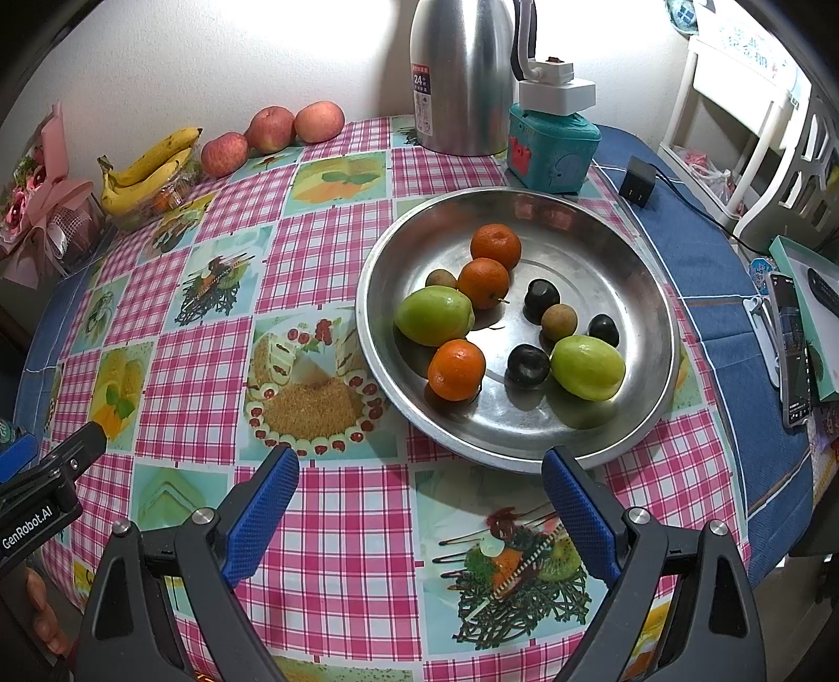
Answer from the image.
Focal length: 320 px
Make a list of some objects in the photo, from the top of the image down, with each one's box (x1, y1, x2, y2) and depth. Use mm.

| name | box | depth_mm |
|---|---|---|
| red apple | [295, 101, 345, 144] | 345 |
| teal plastic container | [507, 104, 601, 194] | 242 |
| red apple | [245, 106, 295, 154] | 347 |
| red apple | [201, 132, 249, 178] | 340 |
| black power adapter | [619, 156, 657, 207] | 267 |
| round metal tray | [356, 188, 680, 473] | 241 |
| orange tangerine | [470, 223, 522, 270] | 219 |
| orange tangerine | [457, 258, 509, 310] | 207 |
| small brown fruit | [425, 269, 457, 289] | 222 |
| black plum | [524, 279, 561, 324] | 214 |
| green fruit | [395, 285, 475, 347] | 191 |
| small brown fruit | [541, 304, 578, 342] | 200 |
| black plum | [588, 314, 620, 347] | 198 |
| green fruit | [551, 335, 626, 401] | 171 |
| orange tangerine | [427, 339, 486, 401] | 179 |
| black plum | [507, 344, 550, 387] | 188 |

